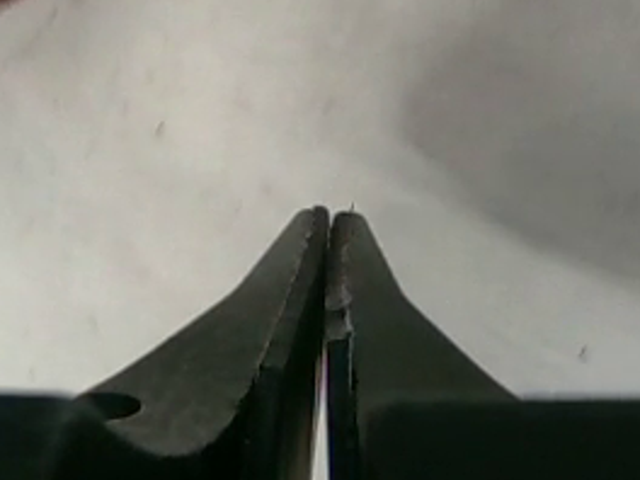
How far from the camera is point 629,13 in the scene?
0.453 feet

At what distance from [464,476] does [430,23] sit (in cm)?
13.2

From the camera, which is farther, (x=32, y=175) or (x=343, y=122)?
(x=32, y=175)

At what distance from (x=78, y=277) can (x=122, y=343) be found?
0.77 inches

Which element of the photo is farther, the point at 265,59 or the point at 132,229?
the point at 132,229

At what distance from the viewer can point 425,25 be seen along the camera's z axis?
0.156 metres

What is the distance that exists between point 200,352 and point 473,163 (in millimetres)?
87

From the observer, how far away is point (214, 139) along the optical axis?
0.635 ft

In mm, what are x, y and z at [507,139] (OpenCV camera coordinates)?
(32, -17, 159)

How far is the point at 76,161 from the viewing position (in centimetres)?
21.8

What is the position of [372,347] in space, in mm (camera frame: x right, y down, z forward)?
(5, 10, 90)

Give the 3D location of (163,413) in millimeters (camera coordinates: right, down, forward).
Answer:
(-12, 13, 74)

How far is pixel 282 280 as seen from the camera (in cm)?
11.1

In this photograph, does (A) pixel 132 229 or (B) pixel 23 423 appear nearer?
(B) pixel 23 423

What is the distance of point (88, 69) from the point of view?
202 millimetres

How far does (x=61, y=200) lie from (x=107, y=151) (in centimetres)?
2.4

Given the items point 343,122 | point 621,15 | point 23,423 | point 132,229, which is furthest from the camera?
point 132,229

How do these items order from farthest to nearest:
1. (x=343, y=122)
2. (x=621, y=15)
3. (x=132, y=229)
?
(x=132, y=229) > (x=343, y=122) > (x=621, y=15)

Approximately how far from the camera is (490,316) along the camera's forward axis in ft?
0.591

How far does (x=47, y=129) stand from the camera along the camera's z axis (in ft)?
0.715

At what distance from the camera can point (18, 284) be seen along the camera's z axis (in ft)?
0.833

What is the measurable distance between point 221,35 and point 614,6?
7.5 centimetres

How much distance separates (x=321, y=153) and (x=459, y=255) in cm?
3.2
